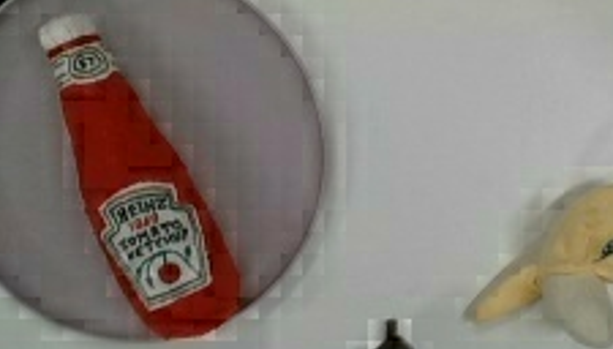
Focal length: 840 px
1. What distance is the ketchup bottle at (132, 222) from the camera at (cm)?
52 cm
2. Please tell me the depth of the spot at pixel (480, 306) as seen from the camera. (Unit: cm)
56 cm
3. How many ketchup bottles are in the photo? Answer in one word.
One
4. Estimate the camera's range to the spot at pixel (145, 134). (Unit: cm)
54 cm
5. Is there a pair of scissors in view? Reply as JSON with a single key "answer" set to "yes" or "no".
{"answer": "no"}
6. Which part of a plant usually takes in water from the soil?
The roots
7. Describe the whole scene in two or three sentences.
A red ketchup bottle with a white cap, which looks like a soft toy, lies on a round grey plate on a pale surface. A pale yellow, soft-looking object is partly in view at the right edge. A small dark tip pokes up from the bottom edge.
